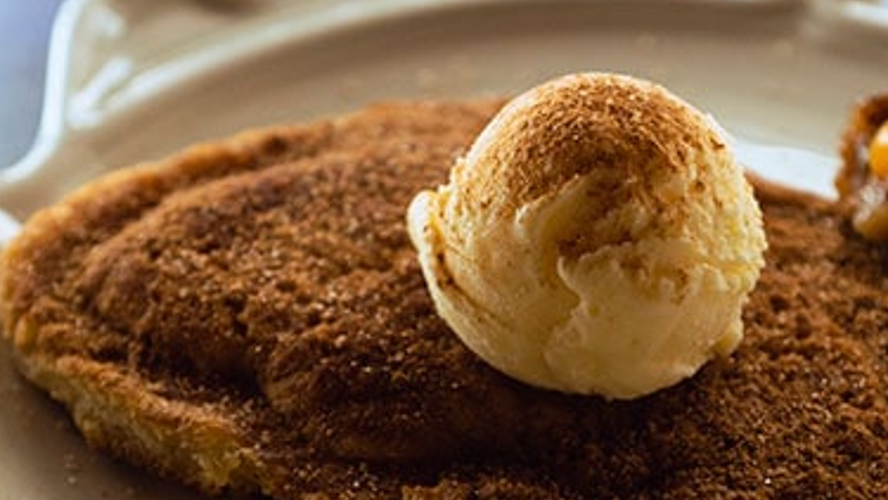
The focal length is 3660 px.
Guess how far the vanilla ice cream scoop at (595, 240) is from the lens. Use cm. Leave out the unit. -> 55.5
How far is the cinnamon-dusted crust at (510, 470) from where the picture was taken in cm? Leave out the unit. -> 56.0
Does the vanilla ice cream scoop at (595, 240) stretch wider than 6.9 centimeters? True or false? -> false
